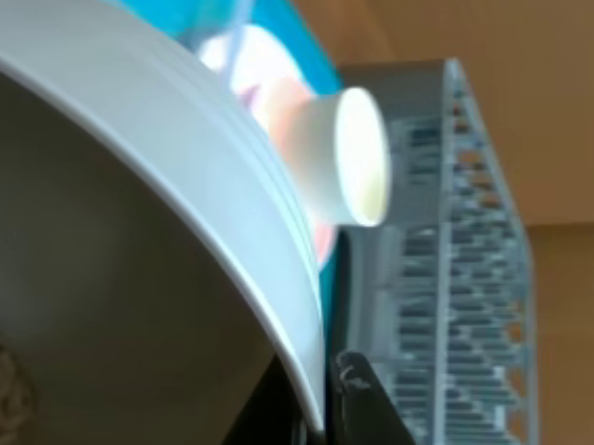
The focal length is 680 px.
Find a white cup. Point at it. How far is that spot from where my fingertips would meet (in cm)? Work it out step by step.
Where the fingertips would meet: pixel (314, 380), depth ≈ 9.5 cm
White cup: pixel (330, 137), depth ≈ 34.5 cm
Forward = object depth − fingertip depth = 34.5 − 9.5 = 25.0 cm
Right of the fingertips ≈ 0.5 cm
Down from the fingertips ≈ -3.4 cm
Total distance = √(forward² + right² + down²) = √(25.0² + 0.5² + (-3.4)²) = 25.2 cm
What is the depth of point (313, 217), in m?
0.374
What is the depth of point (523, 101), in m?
0.866
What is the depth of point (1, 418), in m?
0.142
